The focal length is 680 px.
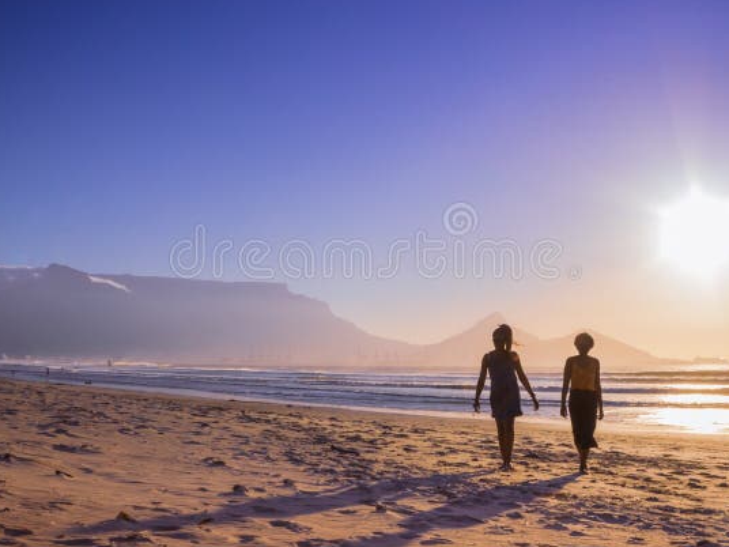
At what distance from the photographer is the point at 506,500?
8305mm

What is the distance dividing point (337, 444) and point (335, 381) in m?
53.6

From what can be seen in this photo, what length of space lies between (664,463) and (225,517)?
9171 millimetres

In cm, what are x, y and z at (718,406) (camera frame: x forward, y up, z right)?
(3264, -637, 1697)

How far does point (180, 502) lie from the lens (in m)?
6.89

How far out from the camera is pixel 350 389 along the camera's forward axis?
48.7 metres

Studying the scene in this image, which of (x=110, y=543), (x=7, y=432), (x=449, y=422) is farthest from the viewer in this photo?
(x=449, y=422)

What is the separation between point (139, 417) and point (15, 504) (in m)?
11.2

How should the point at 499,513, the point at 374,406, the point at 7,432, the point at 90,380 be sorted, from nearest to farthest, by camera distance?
1. the point at 499,513
2. the point at 7,432
3. the point at 374,406
4. the point at 90,380

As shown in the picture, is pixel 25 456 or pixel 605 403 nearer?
pixel 25 456

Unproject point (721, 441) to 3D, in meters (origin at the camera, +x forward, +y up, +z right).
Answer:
(17.29, -4.26, 9.04)

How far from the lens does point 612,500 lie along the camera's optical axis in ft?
28.0

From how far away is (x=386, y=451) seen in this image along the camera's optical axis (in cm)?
1288

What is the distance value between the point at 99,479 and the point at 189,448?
11.8 feet

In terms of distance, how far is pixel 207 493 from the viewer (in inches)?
296

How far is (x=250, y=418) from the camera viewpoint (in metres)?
19.1

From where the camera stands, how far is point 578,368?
11582mm

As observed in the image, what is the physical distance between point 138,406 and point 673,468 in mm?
15897

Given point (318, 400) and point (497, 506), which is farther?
point (318, 400)

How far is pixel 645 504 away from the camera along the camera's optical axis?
8312 mm

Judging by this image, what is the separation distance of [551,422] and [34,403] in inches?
629

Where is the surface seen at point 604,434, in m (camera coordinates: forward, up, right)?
(18.76, -4.42, 6.58)
